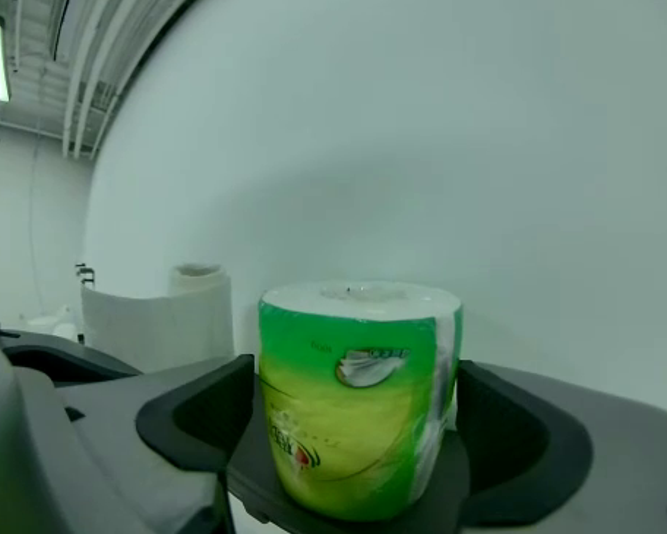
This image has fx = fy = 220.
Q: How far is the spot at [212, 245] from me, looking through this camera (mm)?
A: 244
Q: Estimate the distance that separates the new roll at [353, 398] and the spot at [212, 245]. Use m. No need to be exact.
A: 0.24
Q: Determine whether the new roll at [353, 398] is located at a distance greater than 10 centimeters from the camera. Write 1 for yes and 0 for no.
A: 0
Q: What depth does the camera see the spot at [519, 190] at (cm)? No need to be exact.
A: 10
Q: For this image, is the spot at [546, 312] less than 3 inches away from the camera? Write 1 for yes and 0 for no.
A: 0
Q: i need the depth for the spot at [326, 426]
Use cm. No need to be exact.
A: 7
